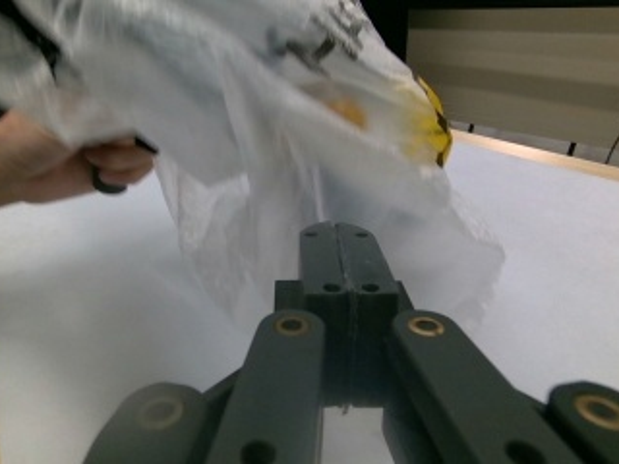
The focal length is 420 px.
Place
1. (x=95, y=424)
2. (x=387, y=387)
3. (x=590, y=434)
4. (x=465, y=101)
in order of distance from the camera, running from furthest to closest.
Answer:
(x=465, y=101) > (x=95, y=424) > (x=387, y=387) > (x=590, y=434)

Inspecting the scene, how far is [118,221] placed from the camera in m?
0.441

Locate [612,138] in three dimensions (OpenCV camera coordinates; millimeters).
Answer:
(955, -296, 1350)

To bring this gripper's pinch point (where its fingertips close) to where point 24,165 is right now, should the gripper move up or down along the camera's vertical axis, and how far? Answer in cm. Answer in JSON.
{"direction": "up", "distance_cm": 4.9}

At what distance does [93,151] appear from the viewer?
0.894 feet

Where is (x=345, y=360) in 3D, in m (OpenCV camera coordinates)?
(0.007, 0.025, 0.081)

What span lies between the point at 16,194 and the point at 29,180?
0.053ft

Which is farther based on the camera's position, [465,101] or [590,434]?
[465,101]

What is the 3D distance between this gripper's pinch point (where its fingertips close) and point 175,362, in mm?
202

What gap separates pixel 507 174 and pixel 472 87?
1.338m

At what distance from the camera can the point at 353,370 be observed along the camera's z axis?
81mm

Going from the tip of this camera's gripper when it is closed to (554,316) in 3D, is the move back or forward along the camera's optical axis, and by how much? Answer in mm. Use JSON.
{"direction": "forward", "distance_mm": 158}

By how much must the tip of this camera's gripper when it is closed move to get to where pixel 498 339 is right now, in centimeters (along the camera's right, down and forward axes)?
(11.0, 5.9, 14.7)

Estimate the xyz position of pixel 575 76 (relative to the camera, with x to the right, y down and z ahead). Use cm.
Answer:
(84.1, -49.4, 135.1)

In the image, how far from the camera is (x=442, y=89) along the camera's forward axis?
169.5 cm

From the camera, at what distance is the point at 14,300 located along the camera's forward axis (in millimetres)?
349

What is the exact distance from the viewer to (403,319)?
0.236ft

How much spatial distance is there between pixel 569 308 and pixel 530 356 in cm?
5.2

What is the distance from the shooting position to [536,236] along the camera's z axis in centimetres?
33.9

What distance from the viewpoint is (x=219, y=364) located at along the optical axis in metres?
0.268

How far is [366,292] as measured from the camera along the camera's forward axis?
0.264 ft

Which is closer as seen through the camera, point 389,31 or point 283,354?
point 283,354

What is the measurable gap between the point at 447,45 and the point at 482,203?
144.5 centimetres

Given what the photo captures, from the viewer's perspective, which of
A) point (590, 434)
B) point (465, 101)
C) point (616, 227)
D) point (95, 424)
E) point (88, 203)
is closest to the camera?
point (590, 434)

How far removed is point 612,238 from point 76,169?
0.395 meters

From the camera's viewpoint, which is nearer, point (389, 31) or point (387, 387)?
point (387, 387)
